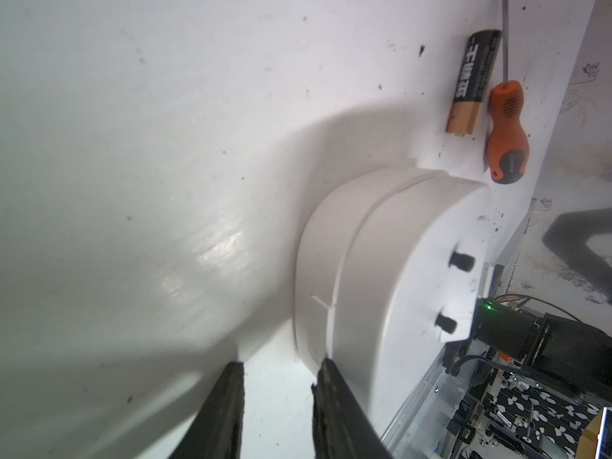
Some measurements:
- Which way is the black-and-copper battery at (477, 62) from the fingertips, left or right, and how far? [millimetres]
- right by 105mm
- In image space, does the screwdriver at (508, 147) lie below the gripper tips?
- no
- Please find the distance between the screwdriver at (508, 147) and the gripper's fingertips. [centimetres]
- 23.3cm
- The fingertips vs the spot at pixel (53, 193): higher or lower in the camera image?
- lower
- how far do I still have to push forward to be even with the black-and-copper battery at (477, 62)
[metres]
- 0.096m
